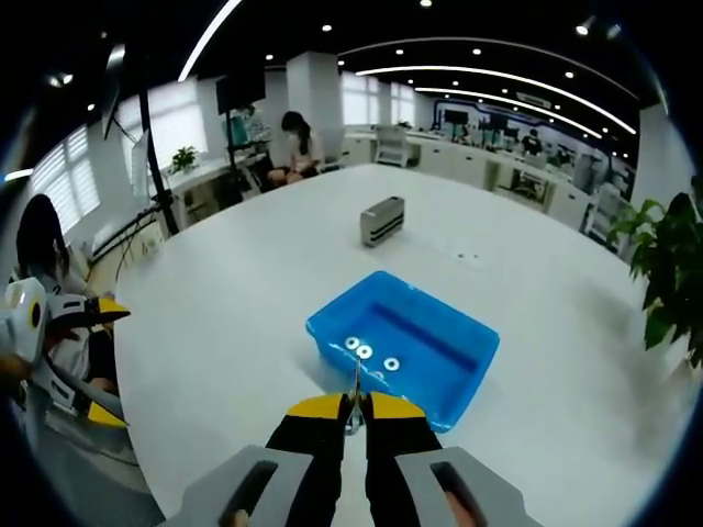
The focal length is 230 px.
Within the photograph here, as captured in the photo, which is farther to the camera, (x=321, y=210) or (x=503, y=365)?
(x=321, y=210)

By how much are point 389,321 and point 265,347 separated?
15.6 cm

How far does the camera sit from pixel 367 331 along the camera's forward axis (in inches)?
10.77

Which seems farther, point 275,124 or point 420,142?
point 275,124

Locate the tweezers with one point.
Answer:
(355,385)

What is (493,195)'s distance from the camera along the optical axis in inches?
27.86

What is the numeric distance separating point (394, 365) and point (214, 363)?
0.214 metres

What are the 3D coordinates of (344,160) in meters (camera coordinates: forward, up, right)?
(3.048, 1.742, -0.140)

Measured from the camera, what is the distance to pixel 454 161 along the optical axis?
6.751 feet

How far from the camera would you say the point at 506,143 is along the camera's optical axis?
3.504 metres

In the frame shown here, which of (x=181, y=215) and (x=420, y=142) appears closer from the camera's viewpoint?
(x=181, y=215)

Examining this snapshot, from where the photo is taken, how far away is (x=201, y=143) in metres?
2.811

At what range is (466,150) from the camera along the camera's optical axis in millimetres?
1904

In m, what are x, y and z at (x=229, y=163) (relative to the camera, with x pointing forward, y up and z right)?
(1.718, 1.090, -1.151)

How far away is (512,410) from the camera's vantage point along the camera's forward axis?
178mm

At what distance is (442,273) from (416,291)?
0.131 m

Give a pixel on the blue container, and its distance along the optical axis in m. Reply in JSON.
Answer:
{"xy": [445, 368], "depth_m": 0.228}

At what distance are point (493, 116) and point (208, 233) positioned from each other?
18.179ft

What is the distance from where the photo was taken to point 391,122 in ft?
17.146
